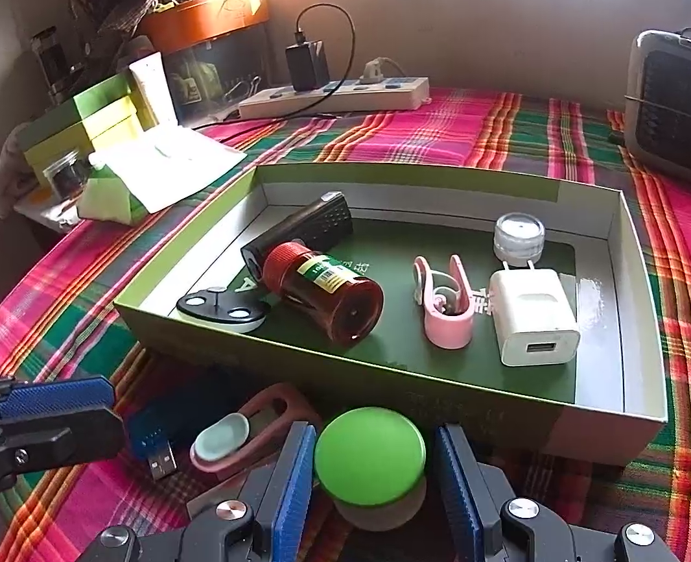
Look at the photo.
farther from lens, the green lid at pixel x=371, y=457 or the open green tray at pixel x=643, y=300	the open green tray
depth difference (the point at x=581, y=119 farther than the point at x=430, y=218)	135 mm
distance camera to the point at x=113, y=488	141 mm
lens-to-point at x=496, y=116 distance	395 mm
